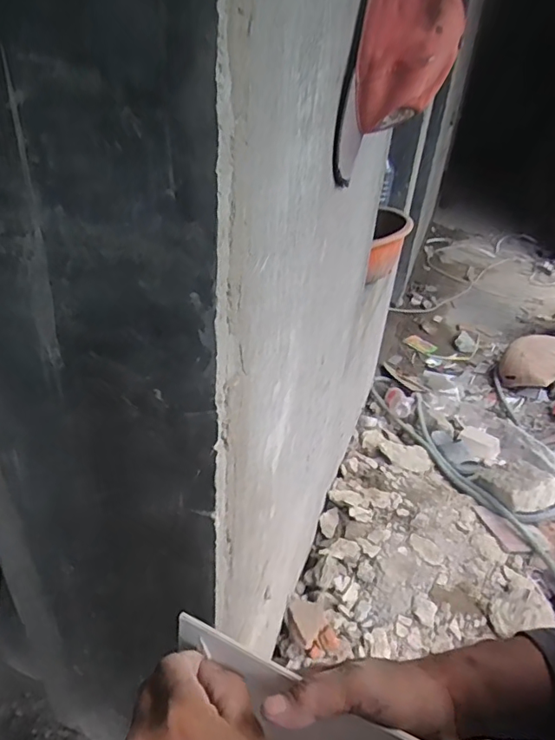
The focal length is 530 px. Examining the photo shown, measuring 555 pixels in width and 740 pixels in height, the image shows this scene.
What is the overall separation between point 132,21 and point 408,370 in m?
2.489

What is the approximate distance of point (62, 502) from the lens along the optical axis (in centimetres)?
67.7

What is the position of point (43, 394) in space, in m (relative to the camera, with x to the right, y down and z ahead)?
(-0.254, 0.026, 0.567)

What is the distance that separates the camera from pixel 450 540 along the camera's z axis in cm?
166.1

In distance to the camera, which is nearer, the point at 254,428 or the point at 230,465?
the point at 230,465

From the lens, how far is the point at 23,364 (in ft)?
1.824

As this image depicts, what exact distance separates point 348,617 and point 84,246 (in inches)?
51.35

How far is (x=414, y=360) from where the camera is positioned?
277.8cm

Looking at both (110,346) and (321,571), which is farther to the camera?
(321,571)

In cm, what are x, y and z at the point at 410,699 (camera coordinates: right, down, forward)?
(8.1, 20.1, 33.1)

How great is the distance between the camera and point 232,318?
0.481 meters

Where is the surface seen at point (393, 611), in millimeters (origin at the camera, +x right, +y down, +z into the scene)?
(307, 642, 1442)

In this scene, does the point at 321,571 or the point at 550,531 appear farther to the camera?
the point at 550,531

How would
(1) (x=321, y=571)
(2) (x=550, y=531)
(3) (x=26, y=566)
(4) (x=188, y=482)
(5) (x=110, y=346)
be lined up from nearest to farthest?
(5) (x=110, y=346) < (4) (x=188, y=482) < (3) (x=26, y=566) < (1) (x=321, y=571) < (2) (x=550, y=531)

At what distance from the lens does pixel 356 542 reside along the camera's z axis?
1.611 metres

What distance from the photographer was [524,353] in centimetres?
245.2

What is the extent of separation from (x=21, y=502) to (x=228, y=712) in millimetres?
497

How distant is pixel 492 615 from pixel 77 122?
5.026 ft

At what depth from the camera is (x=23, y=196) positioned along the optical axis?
17.33 inches

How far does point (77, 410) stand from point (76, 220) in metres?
0.218

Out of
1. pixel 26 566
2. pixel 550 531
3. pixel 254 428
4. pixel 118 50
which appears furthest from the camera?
pixel 550 531

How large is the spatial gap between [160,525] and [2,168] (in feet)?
1.356

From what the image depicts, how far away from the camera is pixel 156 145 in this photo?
14.79 inches
